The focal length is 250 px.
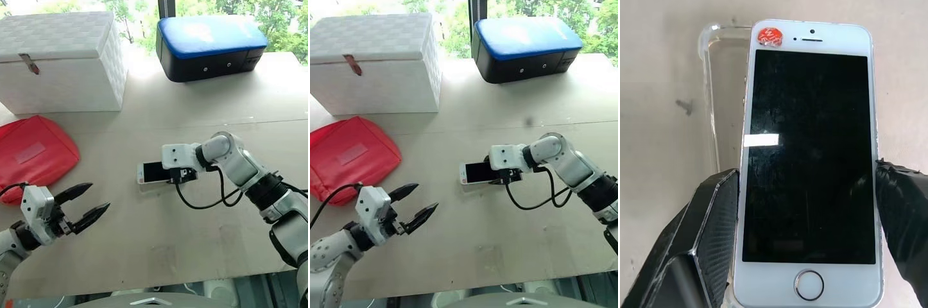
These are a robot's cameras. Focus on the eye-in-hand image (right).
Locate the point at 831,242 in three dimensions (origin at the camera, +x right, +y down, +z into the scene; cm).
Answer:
(2.1, 3.3, 9.2)

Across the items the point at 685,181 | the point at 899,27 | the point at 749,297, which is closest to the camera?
the point at 749,297

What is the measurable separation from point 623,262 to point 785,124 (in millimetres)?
85

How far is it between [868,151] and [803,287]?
5.8 cm

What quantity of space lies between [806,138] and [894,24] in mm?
105

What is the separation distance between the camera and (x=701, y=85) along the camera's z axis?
0.406 feet

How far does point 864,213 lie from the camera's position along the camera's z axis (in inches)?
3.74

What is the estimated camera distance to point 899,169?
0.282 feet

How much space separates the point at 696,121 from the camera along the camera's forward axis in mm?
119

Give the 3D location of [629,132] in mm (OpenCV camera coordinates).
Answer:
(-64, -10, 115)

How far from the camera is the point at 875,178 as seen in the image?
0.098 metres

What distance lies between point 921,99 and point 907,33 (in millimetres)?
43

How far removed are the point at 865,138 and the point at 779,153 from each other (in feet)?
0.119

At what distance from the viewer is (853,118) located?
0.106 metres

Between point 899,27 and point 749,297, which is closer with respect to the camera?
point 749,297

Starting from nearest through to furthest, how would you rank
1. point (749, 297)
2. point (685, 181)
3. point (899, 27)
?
point (749, 297), point (685, 181), point (899, 27)

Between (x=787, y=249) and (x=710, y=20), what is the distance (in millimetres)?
119

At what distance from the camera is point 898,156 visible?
5.23 inches

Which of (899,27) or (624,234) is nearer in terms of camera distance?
(624,234)

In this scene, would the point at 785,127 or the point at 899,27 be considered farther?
the point at 899,27

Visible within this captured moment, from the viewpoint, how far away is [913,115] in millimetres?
140

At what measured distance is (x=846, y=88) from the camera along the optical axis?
0.109 meters

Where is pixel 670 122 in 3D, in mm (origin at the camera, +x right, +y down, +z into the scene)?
(-47, -15, 117)
